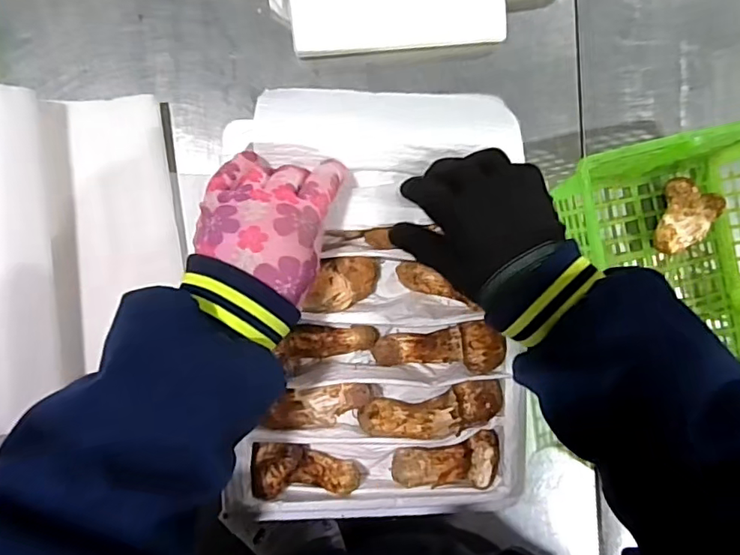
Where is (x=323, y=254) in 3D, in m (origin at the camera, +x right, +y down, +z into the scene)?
(-0.033, -0.016, 0.382)

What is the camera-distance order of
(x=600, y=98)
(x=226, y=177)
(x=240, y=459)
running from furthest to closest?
(x=600, y=98) > (x=240, y=459) > (x=226, y=177)

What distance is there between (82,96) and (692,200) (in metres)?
0.59

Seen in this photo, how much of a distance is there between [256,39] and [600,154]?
0.33 meters

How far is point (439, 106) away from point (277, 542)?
0.41 m

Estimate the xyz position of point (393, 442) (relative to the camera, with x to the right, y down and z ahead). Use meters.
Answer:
(0.018, 0.125, 0.408)

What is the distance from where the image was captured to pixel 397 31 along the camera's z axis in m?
0.52

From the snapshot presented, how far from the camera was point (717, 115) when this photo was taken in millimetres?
564

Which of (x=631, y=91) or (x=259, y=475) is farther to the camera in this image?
(x=631, y=91)

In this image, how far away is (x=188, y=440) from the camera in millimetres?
280

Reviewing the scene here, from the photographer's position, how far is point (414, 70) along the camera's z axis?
52.6 centimetres

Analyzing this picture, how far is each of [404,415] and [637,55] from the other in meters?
0.45

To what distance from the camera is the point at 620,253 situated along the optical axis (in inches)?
21.77

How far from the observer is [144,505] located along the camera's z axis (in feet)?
0.87

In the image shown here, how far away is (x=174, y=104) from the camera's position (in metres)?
0.51

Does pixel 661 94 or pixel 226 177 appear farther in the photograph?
pixel 661 94

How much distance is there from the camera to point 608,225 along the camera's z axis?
21.76 inches

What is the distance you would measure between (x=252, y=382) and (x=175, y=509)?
75mm

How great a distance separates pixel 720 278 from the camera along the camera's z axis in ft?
1.84

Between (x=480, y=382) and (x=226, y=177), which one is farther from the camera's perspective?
(x=480, y=382)

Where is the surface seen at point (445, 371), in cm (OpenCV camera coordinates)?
(5.9, 7.4, 42.0)

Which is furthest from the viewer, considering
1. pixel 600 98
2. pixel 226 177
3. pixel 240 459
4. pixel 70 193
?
pixel 600 98

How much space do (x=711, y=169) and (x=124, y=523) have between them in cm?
59.7
